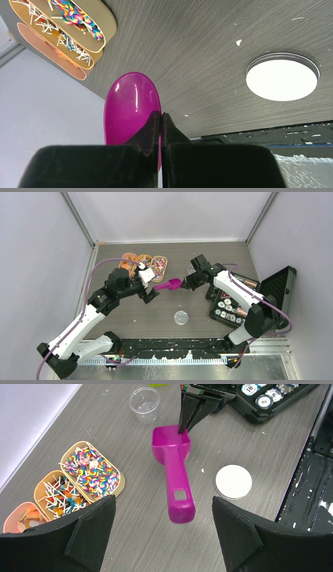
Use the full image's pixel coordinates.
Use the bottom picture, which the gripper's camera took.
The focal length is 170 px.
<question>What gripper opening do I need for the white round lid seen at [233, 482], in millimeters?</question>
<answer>84</answer>
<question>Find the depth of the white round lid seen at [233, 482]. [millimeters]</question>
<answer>398</answer>
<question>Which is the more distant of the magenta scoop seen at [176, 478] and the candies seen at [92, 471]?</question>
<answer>candies</answer>
